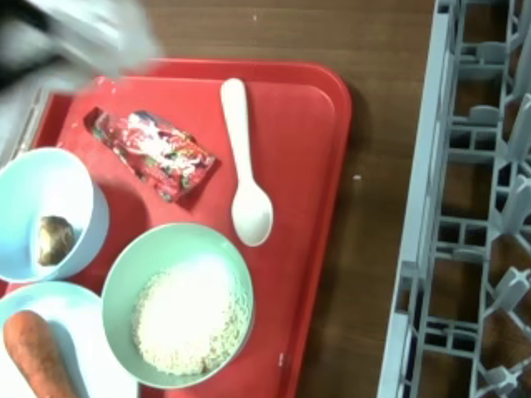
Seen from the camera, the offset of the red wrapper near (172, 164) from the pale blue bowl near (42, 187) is 11.6 cm to the right, 2.0 cm up and 0.6 cm back.
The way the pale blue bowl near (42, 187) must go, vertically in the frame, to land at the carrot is down.
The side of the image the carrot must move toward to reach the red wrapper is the right.
